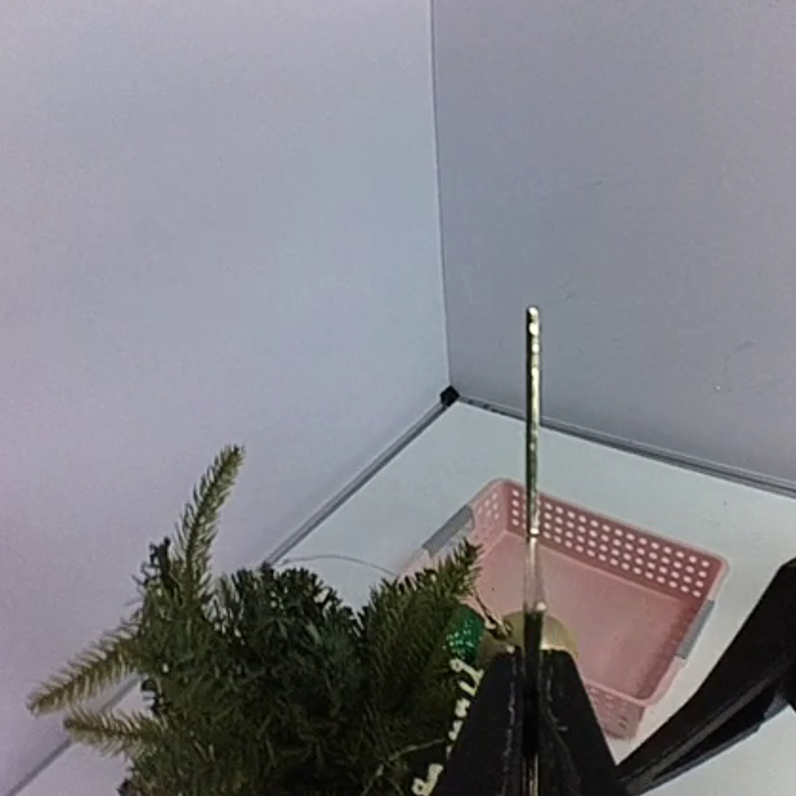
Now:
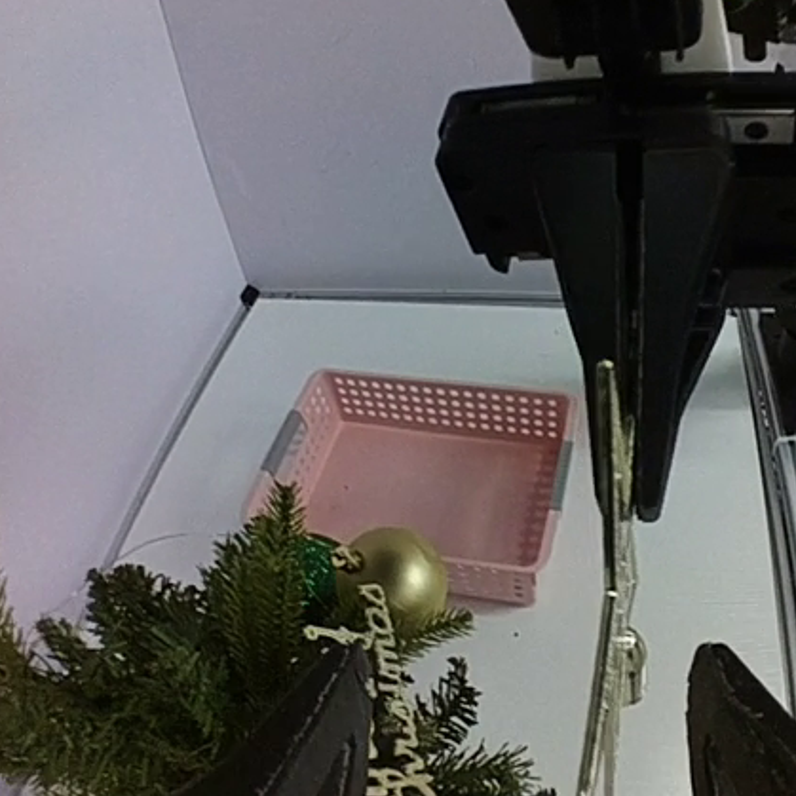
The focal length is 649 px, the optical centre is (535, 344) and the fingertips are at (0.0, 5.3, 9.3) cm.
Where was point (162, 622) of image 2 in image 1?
[317, 624]
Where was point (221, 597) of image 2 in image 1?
[382, 617]
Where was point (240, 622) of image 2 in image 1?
[392, 642]
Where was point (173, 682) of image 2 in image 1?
[326, 662]
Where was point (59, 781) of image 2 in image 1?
[187, 705]
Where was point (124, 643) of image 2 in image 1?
[290, 620]
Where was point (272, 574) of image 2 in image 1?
[438, 608]
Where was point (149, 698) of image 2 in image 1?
[292, 671]
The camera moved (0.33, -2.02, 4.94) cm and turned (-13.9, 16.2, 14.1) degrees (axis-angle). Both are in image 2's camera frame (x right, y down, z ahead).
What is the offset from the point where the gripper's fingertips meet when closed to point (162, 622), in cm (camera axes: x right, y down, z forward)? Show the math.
Match in image 1: (317, 624)
Lens distortion: too large to triangulate
Depth ≈ 25.0 cm
Right of the camera ≈ -17.5 cm
Down from the camera ≈ 13.0 cm
From the fingertips = (right, down, depth) − fingertips = (-17.5, 13.0, 25.0) − (0.0, 5.3, 9.3) = (-17.5, 7.7, 15.7) cm
Between the fingers? no
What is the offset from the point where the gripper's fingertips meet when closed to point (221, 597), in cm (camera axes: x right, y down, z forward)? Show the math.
Match in image 1: (382, 617)
Lens distortion: too large to triangulate
Depth ≈ 24.5 cm
Right of the camera ≈ -13.7 cm
Down from the camera ≈ 11.0 cm
From the fingertips = (right, down, depth) − fingertips = (-13.7, 11.0, 24.5) − (0.0, 5.3, 9.3) = (-13.7, 5.7, 15.2) cm
Between the fingers? no
